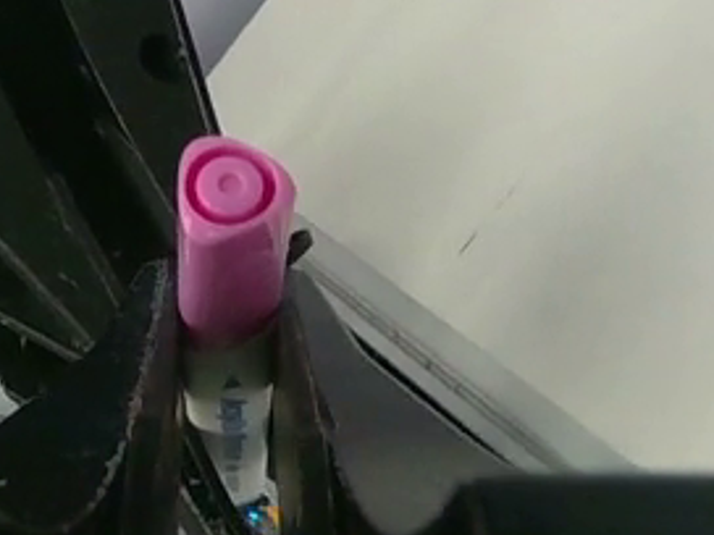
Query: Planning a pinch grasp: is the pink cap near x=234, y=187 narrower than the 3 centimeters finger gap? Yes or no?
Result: yes
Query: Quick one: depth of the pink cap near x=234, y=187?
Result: 106 millimeters
